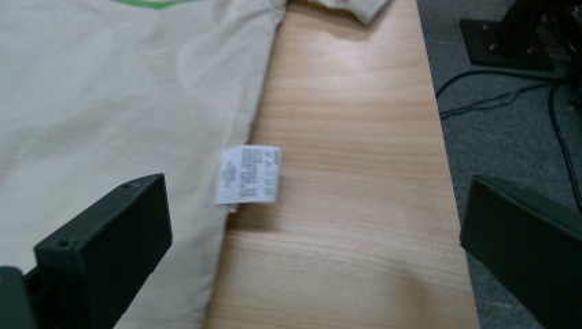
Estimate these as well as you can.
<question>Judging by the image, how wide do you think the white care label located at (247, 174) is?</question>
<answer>2.6 cm</answer>
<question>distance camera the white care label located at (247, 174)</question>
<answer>12.5 cm</answer>
